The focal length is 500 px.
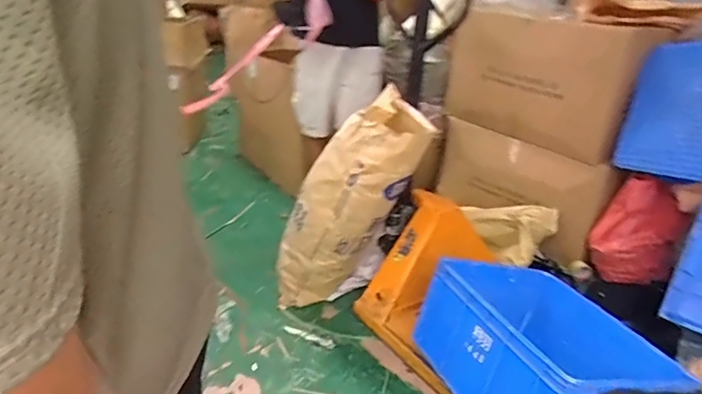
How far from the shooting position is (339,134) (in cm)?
161.3

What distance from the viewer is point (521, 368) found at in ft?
4.05

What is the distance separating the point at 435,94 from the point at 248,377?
6.035ft

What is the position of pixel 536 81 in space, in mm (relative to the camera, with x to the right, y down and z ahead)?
(797, -497, 2158)

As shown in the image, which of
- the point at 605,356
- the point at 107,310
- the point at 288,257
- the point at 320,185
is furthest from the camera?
the point at 288,257

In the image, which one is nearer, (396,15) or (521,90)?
(396,15)

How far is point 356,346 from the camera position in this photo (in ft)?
5.95

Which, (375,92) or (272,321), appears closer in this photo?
(272,321)

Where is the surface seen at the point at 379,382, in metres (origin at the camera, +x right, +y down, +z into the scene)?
(0.094, 0.615, 1.664)

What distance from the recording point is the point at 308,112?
235.9 cm

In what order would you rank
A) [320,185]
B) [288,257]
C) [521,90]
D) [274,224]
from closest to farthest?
[320,185] < [288,257] < [521,90] < [274,224]

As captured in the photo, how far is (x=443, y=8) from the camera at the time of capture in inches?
63.79

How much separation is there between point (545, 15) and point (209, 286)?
2567mm

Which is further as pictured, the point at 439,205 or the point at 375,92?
the point at 375,92

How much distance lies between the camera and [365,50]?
7.421 ft

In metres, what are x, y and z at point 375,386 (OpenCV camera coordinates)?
(0.079, 0.620, 1.647)

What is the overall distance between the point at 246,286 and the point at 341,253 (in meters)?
0.60

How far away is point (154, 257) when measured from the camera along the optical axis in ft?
1.35

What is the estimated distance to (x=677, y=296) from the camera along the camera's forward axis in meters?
1.69

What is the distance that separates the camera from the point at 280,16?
200.4 centimetres

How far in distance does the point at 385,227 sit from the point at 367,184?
1.322 ft

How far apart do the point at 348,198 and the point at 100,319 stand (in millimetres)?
1366

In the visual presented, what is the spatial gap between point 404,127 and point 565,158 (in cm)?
97.3
